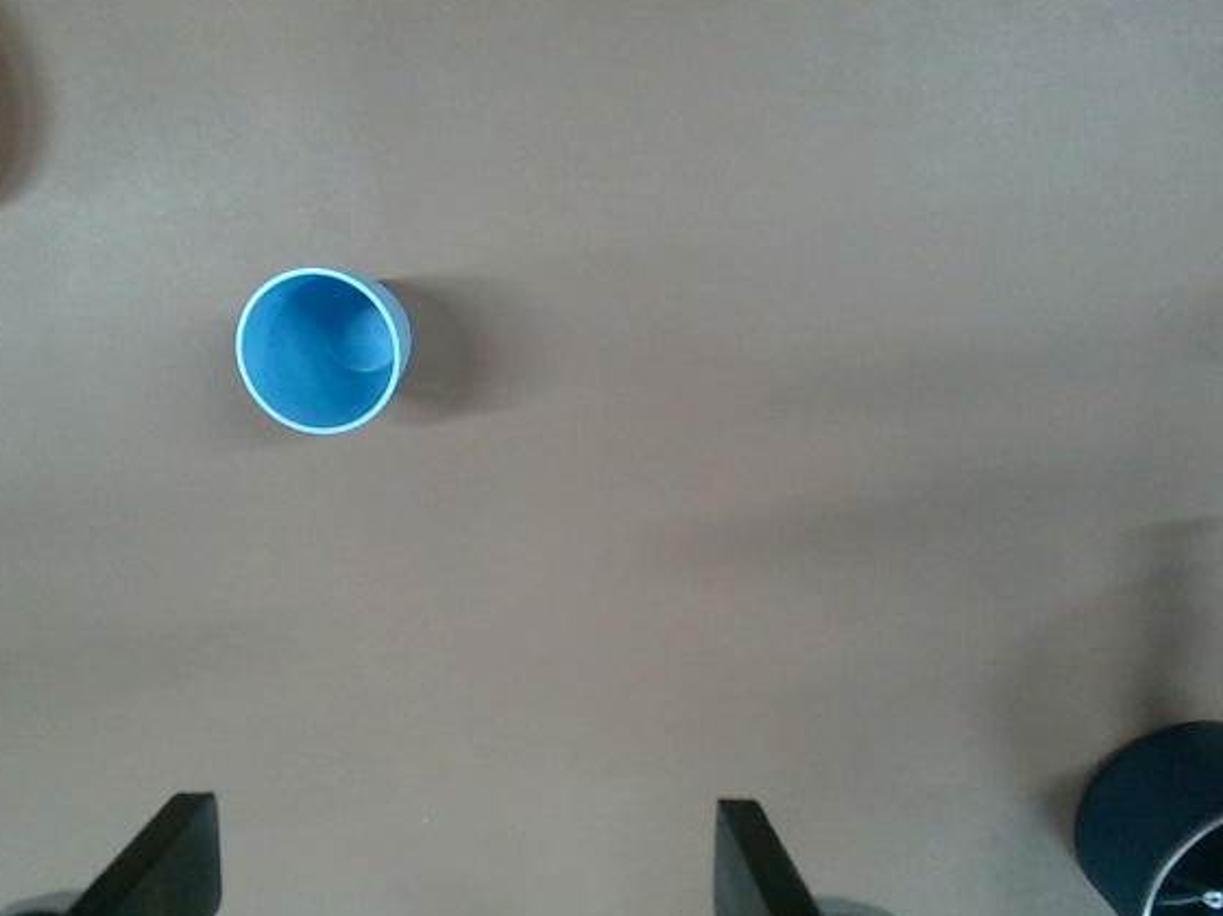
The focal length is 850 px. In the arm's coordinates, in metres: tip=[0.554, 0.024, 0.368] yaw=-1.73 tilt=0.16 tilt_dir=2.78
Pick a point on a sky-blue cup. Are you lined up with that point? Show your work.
Sky-blue cup: at (323, 339)
Where the gripper would land: (526, 444)
Offset right in the image ≈ -0.118 m
Offset up in the image ≈ 0.065 m
Image right, in the arm's axes = (cos(yaw), sin(yaw)) = (cos(-1.73), sin(-1.73)) = (-0.159, -0.987)
Image up, in the arm's axes = (-sin(yaw), cos(yaw)) = (0.987, -0.159)
Move = offset right * image right + offset up * image up = -0.118 * (-0.159, -0.987) + 0.065 * (0.987, -0.159) = (0.083, 0.106) m
Goal = tip + move = (0.554, 0.024) + (0.083, 0.106) = (0.637, 0.130) m
Distance to move = sqrt(0.083^2 + 0.106^2) = 0.135 m
Lined up (within 0.02 m)? 0.135 >= 0.02, so no
